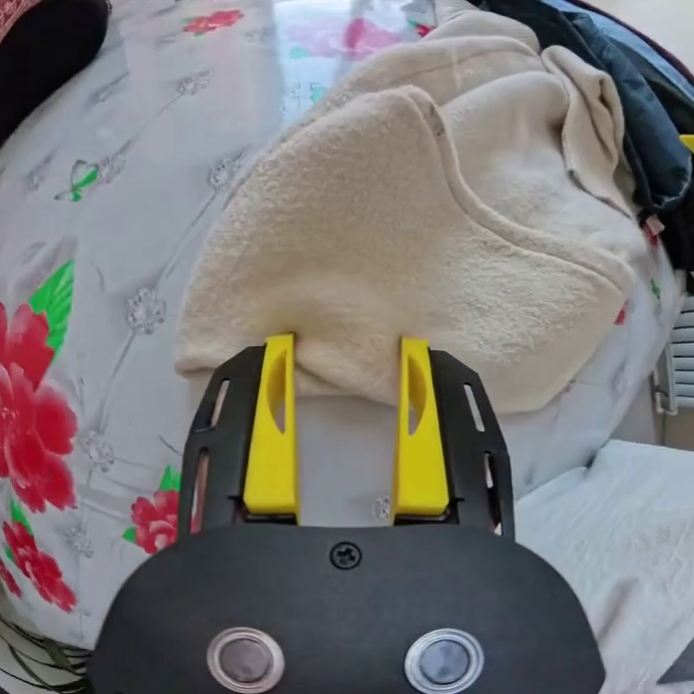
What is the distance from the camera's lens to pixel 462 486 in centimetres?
6.6

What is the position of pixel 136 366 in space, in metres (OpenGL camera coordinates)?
(-0.146, -0.015, -0.162)

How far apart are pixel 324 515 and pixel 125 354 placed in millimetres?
180

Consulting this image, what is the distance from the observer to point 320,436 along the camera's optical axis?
17.9 centimetres

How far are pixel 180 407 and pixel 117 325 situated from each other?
0.076 m

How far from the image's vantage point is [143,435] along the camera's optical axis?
0.161 m

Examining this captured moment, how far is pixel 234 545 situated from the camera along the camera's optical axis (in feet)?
0.157

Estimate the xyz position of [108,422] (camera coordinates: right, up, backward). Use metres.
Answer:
(-0.175, -0.056, -0.156)

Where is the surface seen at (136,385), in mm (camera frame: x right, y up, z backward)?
(-147, -28, -162)

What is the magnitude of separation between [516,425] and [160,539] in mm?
301

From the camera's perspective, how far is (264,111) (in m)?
0.182

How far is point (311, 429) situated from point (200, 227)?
159mm

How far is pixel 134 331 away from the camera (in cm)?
16.2

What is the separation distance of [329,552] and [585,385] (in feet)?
0.979

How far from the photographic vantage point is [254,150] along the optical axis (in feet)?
0.590

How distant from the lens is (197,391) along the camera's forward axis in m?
0.169

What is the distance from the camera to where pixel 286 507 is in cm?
6.3

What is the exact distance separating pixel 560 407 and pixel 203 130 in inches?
15.76
